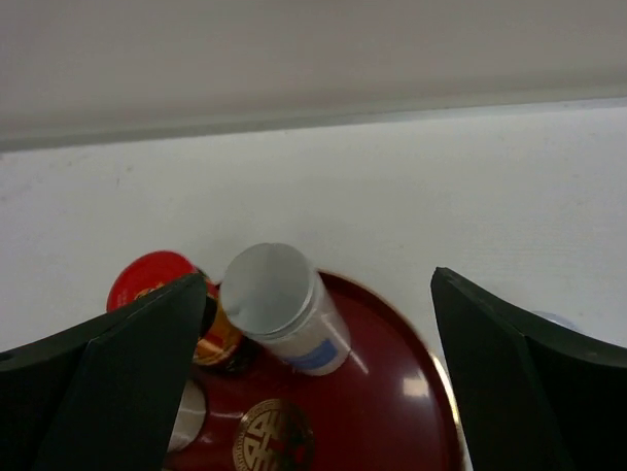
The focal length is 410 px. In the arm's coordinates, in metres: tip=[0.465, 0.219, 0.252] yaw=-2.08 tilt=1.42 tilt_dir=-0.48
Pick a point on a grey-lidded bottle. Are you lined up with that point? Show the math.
Grey-lidded bottle: at (276, 303)
Spot straight below the gripper: (379, 387)
Gap right in the picture ≈ -0.041 m
Gap up in the picture ≈ 0.023 m
Picture right, in the arm's axes = (cos(yaw), sin(yaw)) = (cos(-2.08), sin(-2.08)) = (-0.487, -0.873)
Picture up, in the arm's axes = (-sin(yaw), cos(yaw)) = (0.873, -0.487)
Move = gap right × picture right + gap up × picture up = -0.041 × (-0.487, -0.873) + 0.023 × (0.873, -0.487) = (0.040, 0.025) m
New position = tip + move = (0.465, 0.219) + (0.040, 0.025) = (0.505, 0.244) m
Length of the move = √(0.040² + 0.025²) = 0.047 m
Lined up (within 0.02 m)? 0.047 ≥ 0.02, so no
